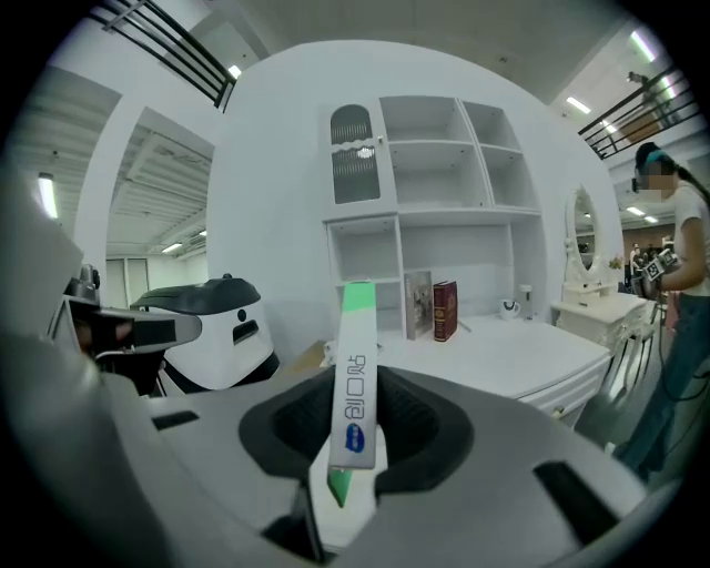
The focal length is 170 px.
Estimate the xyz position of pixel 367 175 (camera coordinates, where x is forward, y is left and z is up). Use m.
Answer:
(0.601, -0.041, 0.430)

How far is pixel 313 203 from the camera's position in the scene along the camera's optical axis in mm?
927

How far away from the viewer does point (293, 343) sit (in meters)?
1.03

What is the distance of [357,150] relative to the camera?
0.60 meters

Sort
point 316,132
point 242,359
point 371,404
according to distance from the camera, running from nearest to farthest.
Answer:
point 371,404, point 242,359, point 316,132

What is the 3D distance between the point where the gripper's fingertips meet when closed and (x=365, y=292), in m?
0.05

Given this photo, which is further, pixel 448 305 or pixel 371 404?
pixel 448 305

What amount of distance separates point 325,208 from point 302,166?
1.871ft

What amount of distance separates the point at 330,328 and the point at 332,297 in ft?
1.18

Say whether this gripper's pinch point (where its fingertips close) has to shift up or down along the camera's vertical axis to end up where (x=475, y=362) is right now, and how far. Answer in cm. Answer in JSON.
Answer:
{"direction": "down", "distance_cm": 19.0}

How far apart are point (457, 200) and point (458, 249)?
0.27 meters

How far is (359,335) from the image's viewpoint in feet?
0.35

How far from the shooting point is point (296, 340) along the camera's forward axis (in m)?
1.02

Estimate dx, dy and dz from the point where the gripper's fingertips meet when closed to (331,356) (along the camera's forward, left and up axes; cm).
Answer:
(41.2, 7.9, -18.6)

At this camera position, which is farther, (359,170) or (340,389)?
(359,170)

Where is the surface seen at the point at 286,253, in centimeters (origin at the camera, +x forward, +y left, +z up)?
(98.0, 43.6, 18.5)

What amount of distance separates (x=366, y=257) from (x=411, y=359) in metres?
0.55

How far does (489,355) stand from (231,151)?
2106 mm

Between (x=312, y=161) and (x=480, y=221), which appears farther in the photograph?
(x=312, y=161)

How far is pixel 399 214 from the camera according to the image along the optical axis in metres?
0.62

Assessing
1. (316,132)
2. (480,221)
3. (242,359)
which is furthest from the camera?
(316,132)

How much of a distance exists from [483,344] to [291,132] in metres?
1.65

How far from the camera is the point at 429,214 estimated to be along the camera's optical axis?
24.76 inches

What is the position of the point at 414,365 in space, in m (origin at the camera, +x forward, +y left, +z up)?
(0.474, -0.175, -0.254)

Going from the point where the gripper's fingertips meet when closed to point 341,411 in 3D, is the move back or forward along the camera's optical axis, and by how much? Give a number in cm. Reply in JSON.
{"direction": "back", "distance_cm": 2.4}

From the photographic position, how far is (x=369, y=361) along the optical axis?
0.321 ft

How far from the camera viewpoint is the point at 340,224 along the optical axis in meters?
0.65
